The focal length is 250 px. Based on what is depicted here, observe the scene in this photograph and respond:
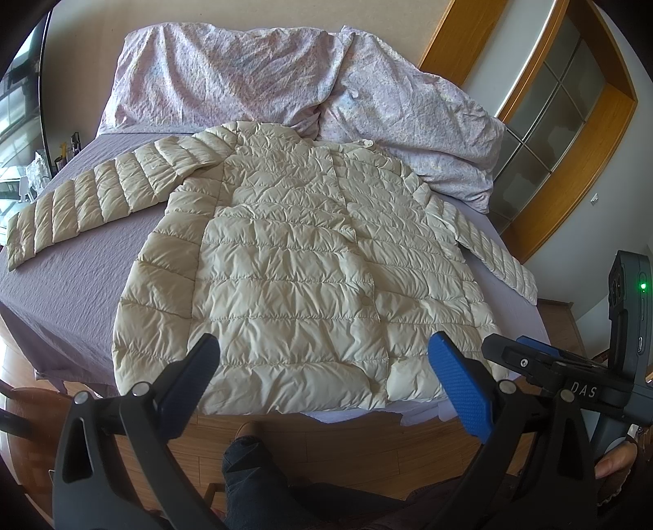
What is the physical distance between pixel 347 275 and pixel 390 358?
0.110 meters

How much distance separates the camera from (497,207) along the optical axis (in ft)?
4.644

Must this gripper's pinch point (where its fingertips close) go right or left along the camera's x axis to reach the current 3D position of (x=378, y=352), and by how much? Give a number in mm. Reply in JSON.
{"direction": "right", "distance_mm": 57}

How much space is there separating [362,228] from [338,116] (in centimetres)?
34.0

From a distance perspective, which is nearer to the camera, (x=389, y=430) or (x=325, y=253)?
(x=325, y=253)

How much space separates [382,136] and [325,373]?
22.11 inches

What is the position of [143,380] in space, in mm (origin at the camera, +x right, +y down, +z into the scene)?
(-167, 104, 168)

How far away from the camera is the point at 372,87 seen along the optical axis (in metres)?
0.502

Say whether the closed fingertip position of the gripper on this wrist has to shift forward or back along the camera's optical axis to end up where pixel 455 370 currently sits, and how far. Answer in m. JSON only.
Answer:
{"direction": "back", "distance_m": 0.048}

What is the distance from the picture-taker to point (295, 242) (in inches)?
12.14

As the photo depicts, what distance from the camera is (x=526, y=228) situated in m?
1.344

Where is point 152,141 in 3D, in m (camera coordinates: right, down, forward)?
(-0.376, -0.274, 0.402)

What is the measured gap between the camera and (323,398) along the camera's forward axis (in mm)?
221

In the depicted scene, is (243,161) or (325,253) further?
(243,161)

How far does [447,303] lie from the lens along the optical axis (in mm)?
352

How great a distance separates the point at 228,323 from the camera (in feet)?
0.748

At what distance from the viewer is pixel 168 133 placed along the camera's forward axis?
436mm

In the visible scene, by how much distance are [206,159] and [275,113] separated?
227mm

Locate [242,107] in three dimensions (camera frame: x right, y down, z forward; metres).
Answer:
(-0.184, -0.355, 0.455)

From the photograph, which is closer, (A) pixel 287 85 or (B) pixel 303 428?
(A) pixel 287 85

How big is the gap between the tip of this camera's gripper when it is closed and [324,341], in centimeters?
11.9

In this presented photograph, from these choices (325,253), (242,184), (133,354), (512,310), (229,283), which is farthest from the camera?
(512,310)

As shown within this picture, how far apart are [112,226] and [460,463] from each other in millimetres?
1580

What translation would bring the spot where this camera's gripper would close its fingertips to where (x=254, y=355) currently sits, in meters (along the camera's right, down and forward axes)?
(-0.065, 0.046, 0.084)

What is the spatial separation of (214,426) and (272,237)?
2.640ft

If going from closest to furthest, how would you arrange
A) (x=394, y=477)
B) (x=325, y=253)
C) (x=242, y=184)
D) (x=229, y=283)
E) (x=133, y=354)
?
(x=133, y=354) < (x=229, y=283) < (x=325, y=253) < (x=242, y=184) < (x=394, y=477)

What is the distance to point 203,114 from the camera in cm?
44.5
